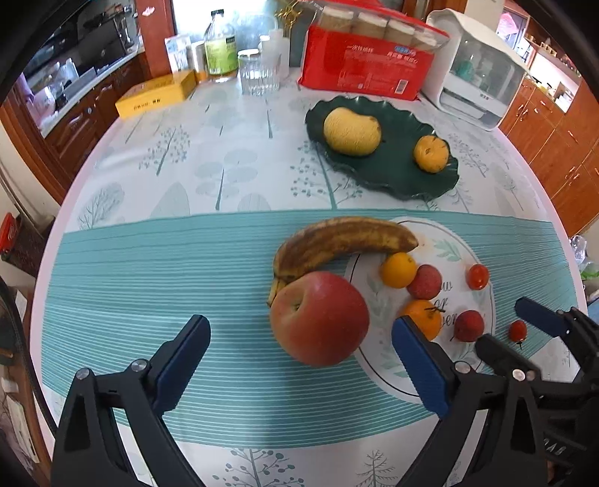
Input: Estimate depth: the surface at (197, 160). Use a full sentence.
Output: Measured from the camera, the surface at (197, 160) is 27.2 cm away.
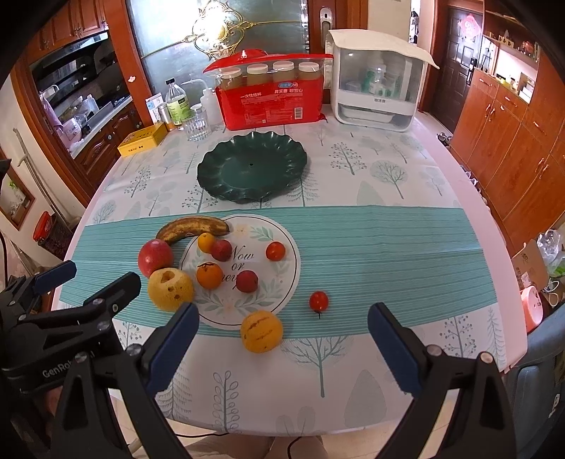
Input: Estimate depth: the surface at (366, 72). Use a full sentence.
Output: Measured from the camera, the surface at (366, 72) is 41.7 cm away.
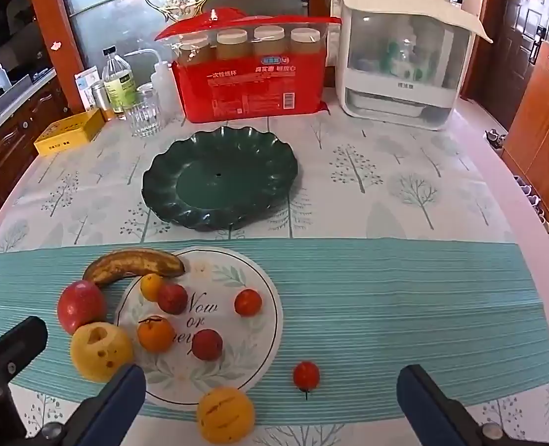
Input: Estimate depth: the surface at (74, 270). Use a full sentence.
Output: Measured from the camera, the surface at (74, 270) is 36.8 cm away.
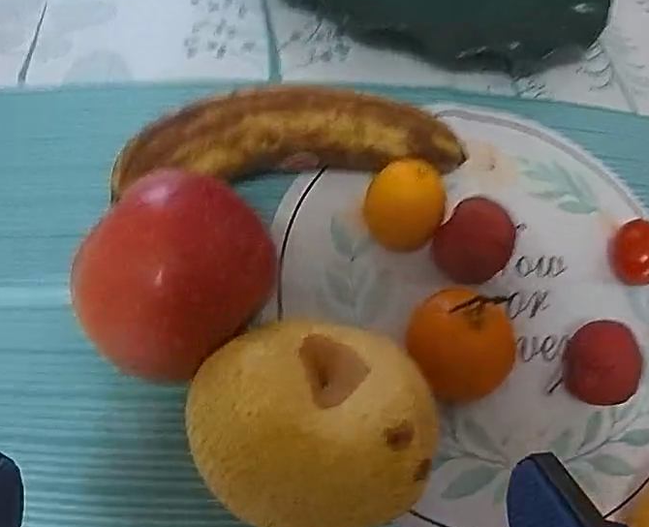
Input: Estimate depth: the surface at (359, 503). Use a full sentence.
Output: Measured from the camera, the surface at (359, 503) is 14.4 cm away.
